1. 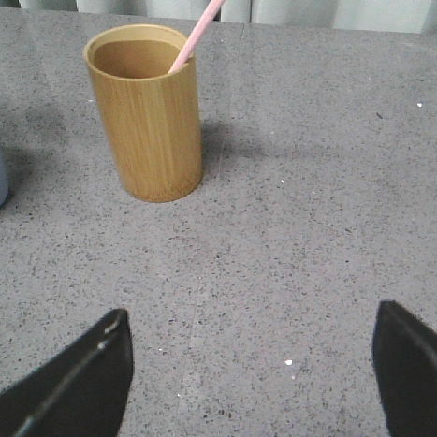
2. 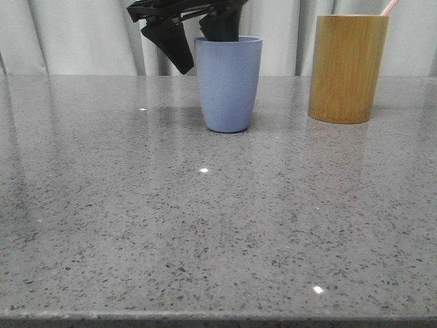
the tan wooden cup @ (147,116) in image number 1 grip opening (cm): 7.6
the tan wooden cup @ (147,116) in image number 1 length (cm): 14.6
